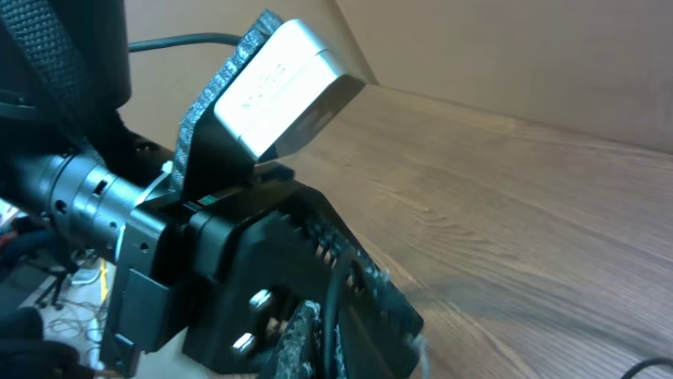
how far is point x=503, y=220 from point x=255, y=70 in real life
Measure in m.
about 0.576 meters

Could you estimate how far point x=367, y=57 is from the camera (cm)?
about 96.3 centimeters

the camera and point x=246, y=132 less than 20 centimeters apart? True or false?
true

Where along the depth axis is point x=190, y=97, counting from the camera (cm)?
about 82.8 centimeters

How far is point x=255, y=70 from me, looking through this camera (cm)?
about 11.6 centimeters

